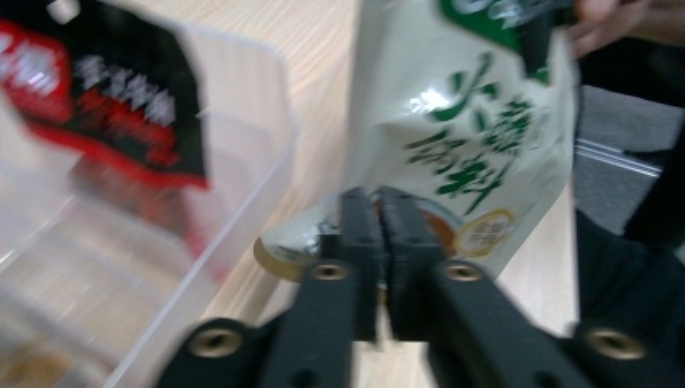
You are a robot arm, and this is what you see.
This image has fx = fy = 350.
distance camera to the point at (20, 338): 0.184m.
the point at (246, 152) to the point at (449, 165) straight line: 0.174m.
the point at (268, 52) camera distance: 0.209m.
farthest of the point at (260, 62) and the point at (71, 139): The point at (260, 62).
the point at (449, 165) distance to camera: 0.127m.
the point at (181, 215) or the point at (246, 152) nearer camera: The point at (181, 215).
